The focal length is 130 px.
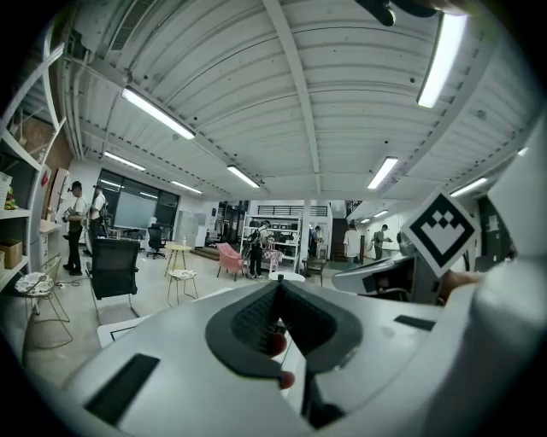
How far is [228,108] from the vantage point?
4.887ft

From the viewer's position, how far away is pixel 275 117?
163.8 centimetres

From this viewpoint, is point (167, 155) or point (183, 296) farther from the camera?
point (167, 155)

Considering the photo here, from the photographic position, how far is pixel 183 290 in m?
1.93

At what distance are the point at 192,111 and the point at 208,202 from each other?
4.21m

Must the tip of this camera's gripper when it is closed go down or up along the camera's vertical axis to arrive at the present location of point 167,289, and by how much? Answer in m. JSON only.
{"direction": "down", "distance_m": 1.299}

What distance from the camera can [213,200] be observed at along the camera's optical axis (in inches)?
190.99

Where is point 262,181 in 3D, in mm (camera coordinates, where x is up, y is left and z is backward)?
(1133, 381, -3878)

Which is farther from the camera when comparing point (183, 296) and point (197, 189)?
point (197, 189)

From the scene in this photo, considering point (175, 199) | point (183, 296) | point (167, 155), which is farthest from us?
point (175, 199)

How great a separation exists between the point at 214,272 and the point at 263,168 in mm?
3101

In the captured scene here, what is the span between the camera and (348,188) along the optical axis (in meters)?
3.60

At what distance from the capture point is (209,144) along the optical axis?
7.223 ft

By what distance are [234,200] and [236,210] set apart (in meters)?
0.53

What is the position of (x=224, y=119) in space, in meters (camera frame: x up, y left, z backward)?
(1.578, 0.814, -1.698)

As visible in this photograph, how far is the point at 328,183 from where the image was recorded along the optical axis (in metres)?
3.49

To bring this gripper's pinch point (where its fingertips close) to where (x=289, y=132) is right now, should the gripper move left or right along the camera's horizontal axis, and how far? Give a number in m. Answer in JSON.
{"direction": "right", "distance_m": 0.228}

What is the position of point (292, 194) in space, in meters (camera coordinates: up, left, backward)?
(0.841, -0.616, -4.465)

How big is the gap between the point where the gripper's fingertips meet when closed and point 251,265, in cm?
341.4

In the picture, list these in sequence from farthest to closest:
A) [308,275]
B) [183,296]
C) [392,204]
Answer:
[392,204]
[308,275]
[183,296]

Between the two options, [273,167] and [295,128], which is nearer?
[295,128]

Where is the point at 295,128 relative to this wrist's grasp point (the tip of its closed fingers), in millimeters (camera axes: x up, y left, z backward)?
(1492, -313, -1703)

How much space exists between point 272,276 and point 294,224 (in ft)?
8.19

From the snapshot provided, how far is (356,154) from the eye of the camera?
2.10 m

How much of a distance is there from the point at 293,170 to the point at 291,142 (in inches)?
39.20

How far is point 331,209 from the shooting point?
5402 mm

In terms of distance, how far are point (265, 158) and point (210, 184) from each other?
2.80m
